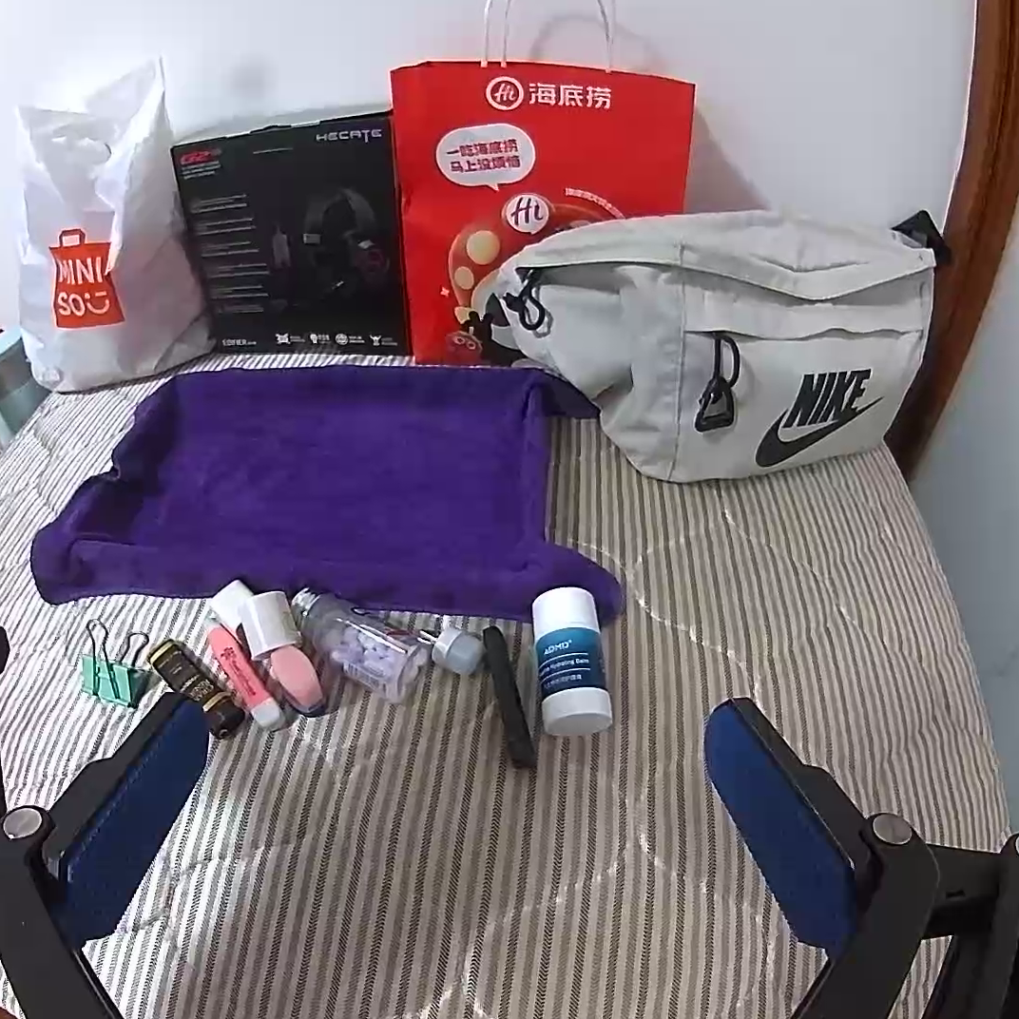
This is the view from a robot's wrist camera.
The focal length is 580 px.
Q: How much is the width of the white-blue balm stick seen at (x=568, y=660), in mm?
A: about 36 millimetres
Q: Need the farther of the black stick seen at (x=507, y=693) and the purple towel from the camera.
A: the purple towel
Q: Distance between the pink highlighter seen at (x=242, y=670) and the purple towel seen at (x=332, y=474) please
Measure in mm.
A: about 172 millimetres
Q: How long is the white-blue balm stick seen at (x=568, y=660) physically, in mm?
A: about 82 millimetres
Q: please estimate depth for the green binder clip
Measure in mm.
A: about 309 millimetres
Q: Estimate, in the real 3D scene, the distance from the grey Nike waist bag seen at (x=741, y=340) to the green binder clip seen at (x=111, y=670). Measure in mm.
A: about 456 millimetres
